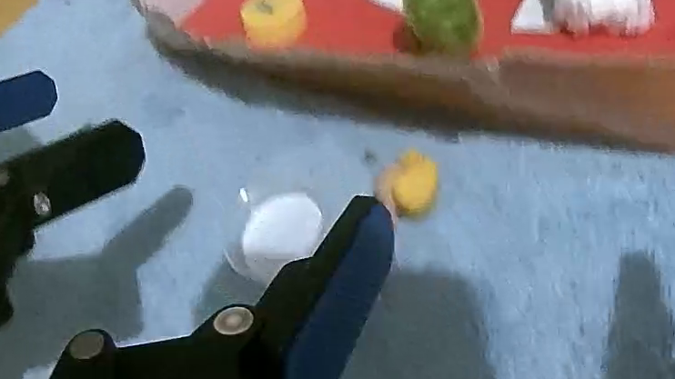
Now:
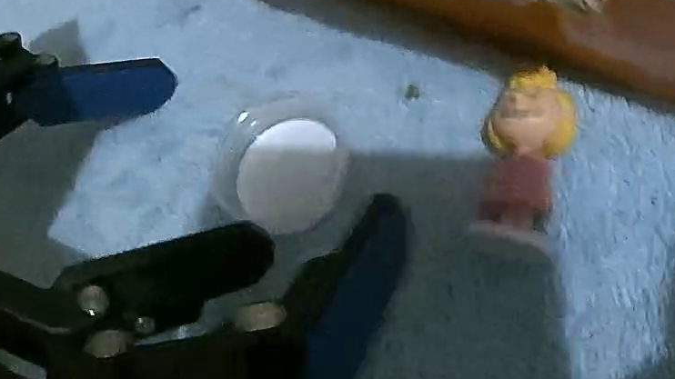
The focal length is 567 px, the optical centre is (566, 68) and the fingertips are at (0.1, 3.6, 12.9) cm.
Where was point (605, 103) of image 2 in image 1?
[521, 144]
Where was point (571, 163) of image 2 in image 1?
[501, 197]
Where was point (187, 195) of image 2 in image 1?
[201, 265]
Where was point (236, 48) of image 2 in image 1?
[221, 141]
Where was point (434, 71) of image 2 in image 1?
[383, 138]
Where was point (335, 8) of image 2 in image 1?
[297, 99]
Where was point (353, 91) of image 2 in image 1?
[323, 164]
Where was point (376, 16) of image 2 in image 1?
[331, 101]
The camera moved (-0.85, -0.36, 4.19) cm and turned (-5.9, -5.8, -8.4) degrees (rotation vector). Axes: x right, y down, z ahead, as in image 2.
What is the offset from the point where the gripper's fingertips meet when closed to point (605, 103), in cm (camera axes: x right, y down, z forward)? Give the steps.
In image 1: (521, 144)
Lens distortion: small
Without the rotation = (521, 144) rotated by (5.9, 5.8, 8.4) degrees = (572, 82)
Shift in x = 572 - 605 = -33 px
Pixels from centre = 572 - 566 = 6 px
Depth = (focal length · move right - pixels from centre · move ahead) / shift = (567 · (-0.85) - 6 · 4.19) / (-33) = (-481.95 - 25.14) / (-33) = -507.09 / (-33) = 15.4 cm
Right of the camera = (x - centre x) · depth / focal length = (605 - 566) · 15.4 / 567 = 1.1 cm
Down from the camera = (y - centre y) · depth / focal length = (103 - 68) · 15.4 / 567 = 1.0 cm
Offset = (right, down, depth) - fingertips = (1.1, 1.0, 15.4) - (0.1, 3.6, 12.9) = (1.0, -2.6, 2.5) cm
Between the fingers? no
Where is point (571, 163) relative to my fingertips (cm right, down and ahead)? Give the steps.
In image 1: (501, 197)
Lens distortion: too large to triangulate
Depth ≈ 13.7 cm
Right of the camera = (x - centre x) · depth / focal length = (571 - 566) · 13.7 / 567 = 0.1 cm
Down from the camera = (y - centre y) · depth / focal length = (163 - 68) · 13.7 / 567 = 2.3 cm
Offset = (right, down, depth) - fingertips = (0.1, 2.3, 13.7) - (0.1, 3.6, 12.9) = (0.0, -1.3, 0.8) cm
Between the fingers? maybe
